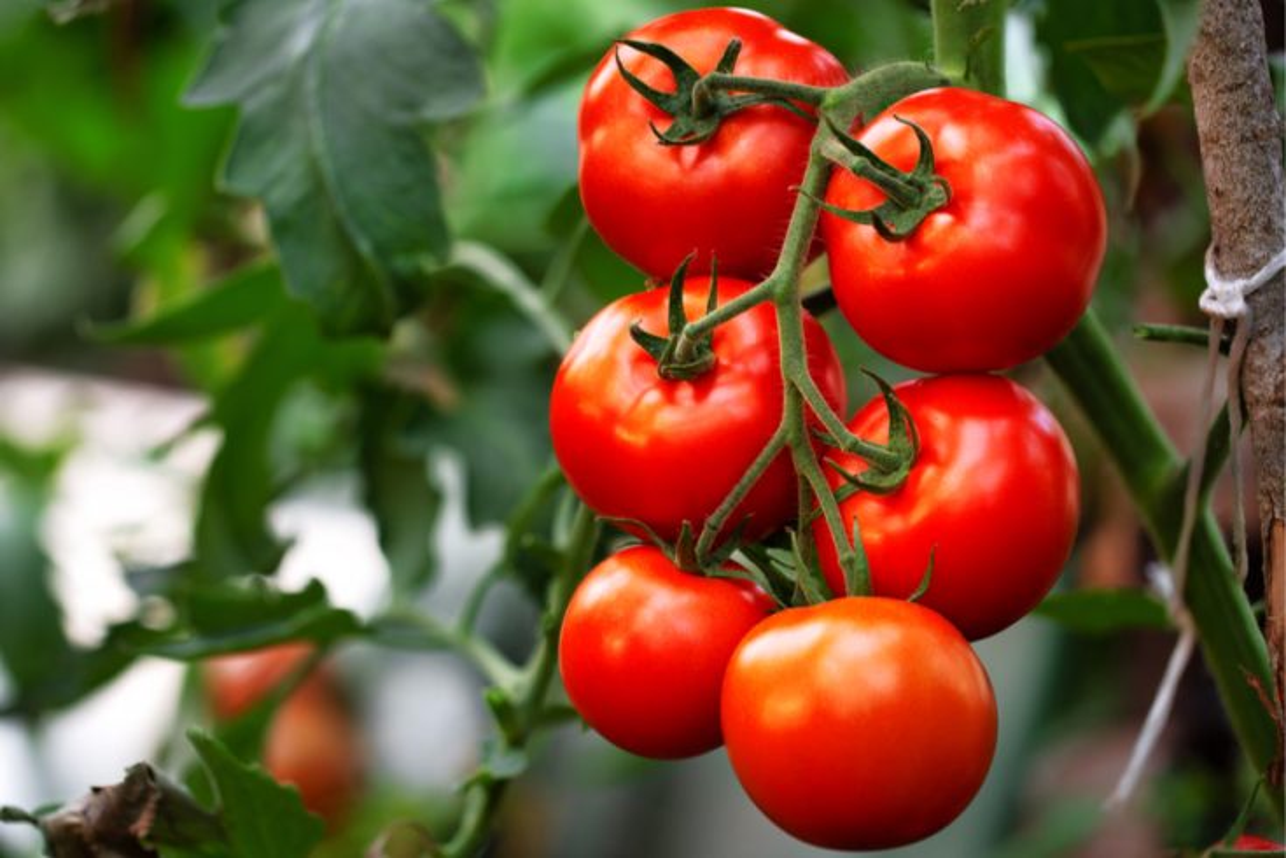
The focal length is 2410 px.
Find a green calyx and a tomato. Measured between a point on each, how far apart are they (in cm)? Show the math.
Green calyx: pixel (695, 95), depth: about 55.1 cm
Tomato: pixel (676, 417), depth: about 54.7 cm
Offset in the image plane: about 7.4 cm
Depth offset = 55.1 - 54.7 = 0.4 cm
Total distance = sqrt(offset in the image plane^2 + depth offset^2) = sqrt(7.4^2 + 0.4^2) = 7.4 cm
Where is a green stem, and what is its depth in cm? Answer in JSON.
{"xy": [739, 492], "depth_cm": 54.1}
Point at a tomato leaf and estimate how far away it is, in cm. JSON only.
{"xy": [237, 618], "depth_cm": 78.0}
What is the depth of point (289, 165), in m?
0.72
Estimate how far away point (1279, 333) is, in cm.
54.0
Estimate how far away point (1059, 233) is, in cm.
53.7
